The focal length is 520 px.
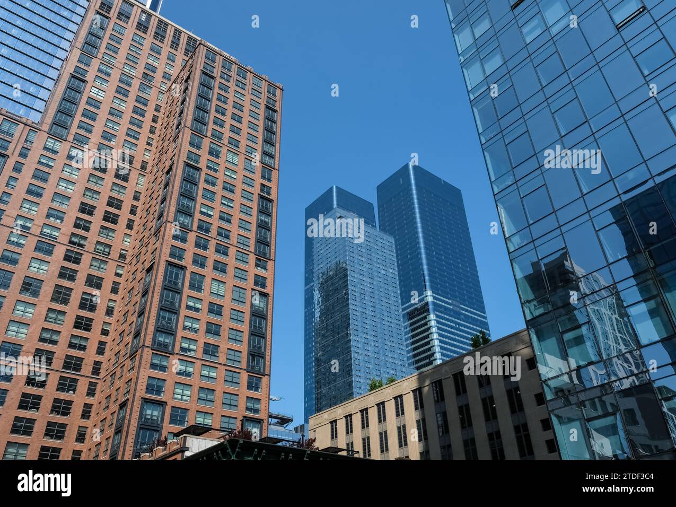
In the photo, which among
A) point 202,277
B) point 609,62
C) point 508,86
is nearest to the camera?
point 609,62

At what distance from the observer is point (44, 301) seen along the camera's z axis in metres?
72.6

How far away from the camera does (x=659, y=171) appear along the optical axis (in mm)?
25872

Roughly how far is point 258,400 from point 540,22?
2183 inches

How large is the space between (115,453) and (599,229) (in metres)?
54.8

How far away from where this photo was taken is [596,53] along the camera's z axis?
31245mm

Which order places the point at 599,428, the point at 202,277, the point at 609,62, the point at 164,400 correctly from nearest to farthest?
1. the point at 599,428
2. the point at 609,62
3. the point at 164,400
4. the point at 202,277

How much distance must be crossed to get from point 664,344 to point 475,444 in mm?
36683

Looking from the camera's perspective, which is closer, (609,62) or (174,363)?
(609,62)

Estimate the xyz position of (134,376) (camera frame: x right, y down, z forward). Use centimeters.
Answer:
(-2448, 1476, 6282)

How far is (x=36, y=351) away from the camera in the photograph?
226 feet

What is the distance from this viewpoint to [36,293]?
72.6 m

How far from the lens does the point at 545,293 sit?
94.6 ft

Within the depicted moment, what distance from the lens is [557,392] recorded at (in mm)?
26552

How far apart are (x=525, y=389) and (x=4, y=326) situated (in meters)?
64.1

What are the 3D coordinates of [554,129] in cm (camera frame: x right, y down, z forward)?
(1313, -750, 3177)

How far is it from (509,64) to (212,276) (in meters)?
51.3

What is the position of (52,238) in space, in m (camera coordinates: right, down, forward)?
(-42.58, -2.17, 77.93)

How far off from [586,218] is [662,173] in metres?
4.12

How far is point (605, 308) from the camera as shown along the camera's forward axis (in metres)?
25.8

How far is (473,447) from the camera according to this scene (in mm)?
56068

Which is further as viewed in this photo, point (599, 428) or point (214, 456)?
point (214, 456)
